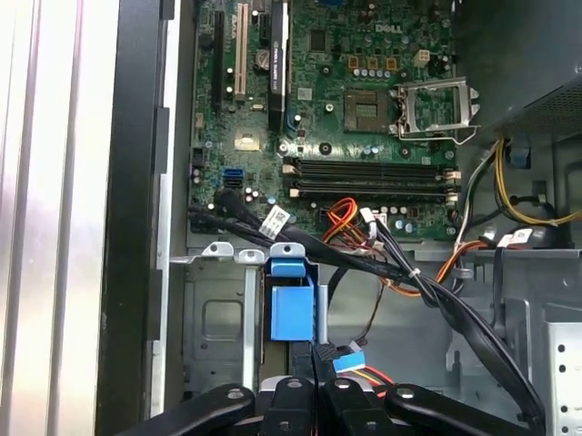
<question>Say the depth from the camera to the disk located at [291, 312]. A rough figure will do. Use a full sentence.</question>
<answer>The estimated depth of the disk located at [291, 312] from the camera is 7 in.</answer>
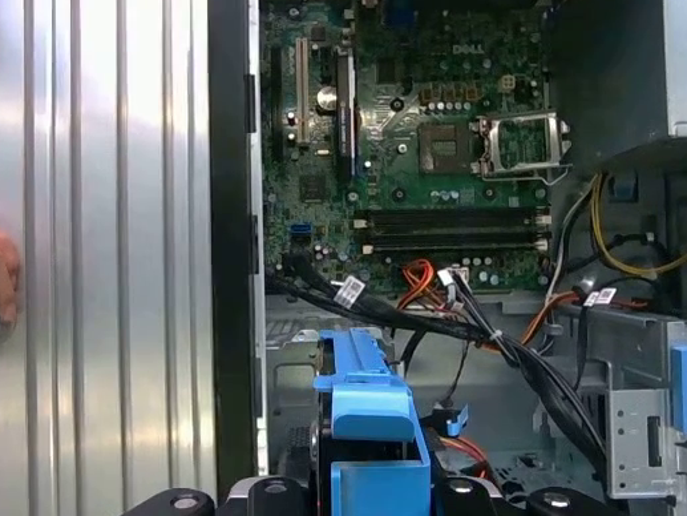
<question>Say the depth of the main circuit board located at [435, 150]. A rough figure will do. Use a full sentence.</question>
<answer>The estimated depth of the main circuit board located at [435, 150] from the camera is 17 in.</answer>
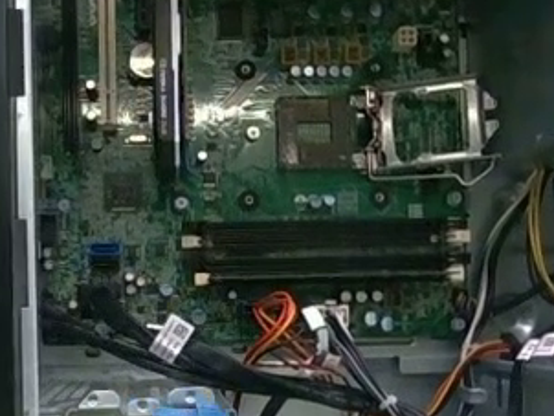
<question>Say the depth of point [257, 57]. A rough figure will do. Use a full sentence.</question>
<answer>The estimated depth of point [257, 57] from the camera is 17 in.</answer>
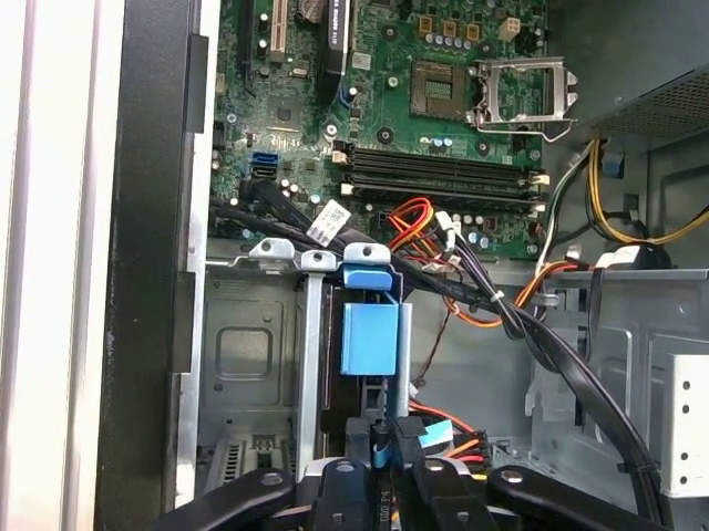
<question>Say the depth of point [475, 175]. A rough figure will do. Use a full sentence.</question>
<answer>The estimated depth of point [475, 175] from the camera is 12 in.</answer>
